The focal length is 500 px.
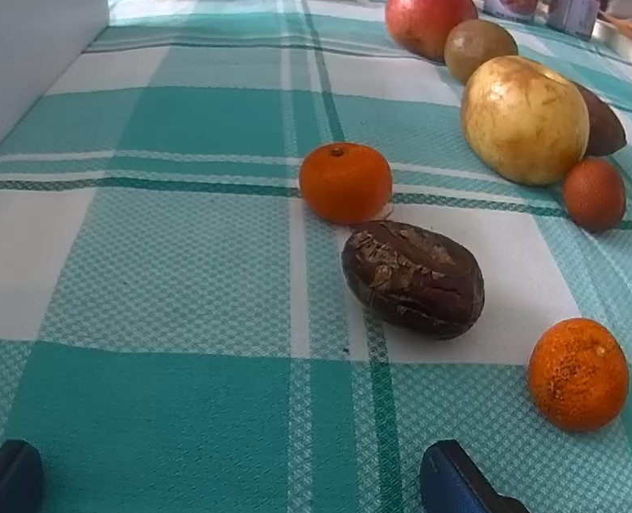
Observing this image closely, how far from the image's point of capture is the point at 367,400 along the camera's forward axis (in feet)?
0.42

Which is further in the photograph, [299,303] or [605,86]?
[605,86]

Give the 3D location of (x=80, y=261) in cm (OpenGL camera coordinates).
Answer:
(-7.8, -0.1, -15.3)

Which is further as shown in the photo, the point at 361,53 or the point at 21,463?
the point at 361,53

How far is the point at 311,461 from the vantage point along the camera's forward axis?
0.370 ft

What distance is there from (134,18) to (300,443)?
0.39 metres

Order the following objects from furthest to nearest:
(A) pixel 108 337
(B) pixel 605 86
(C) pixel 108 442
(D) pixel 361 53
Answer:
1. (B) pixel 605 86
2. (D) pixel 361 53
3. (A) pixel 108 337
4. (C) pixel 108 442

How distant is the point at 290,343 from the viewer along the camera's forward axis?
0.14m

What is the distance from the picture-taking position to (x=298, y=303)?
0.493 feet

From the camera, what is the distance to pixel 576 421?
118 mm

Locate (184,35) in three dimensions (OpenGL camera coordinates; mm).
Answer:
(-90, 166, -333)

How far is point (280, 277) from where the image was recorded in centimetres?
15.8

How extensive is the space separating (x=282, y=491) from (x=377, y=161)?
11.6cm

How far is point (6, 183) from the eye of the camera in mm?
182

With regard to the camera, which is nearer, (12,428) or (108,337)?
(12,428)

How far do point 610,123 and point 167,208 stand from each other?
0.24 m

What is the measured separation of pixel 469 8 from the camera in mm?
310

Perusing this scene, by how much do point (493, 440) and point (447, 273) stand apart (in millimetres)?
47

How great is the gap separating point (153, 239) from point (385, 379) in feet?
0.30

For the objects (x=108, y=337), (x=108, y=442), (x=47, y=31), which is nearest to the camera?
(x=108, y=442)

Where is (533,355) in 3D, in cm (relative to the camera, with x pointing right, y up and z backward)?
(6.5, -2.7, -13.4)

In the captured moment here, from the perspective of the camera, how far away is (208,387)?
0.12 m

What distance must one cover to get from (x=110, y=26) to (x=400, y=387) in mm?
373
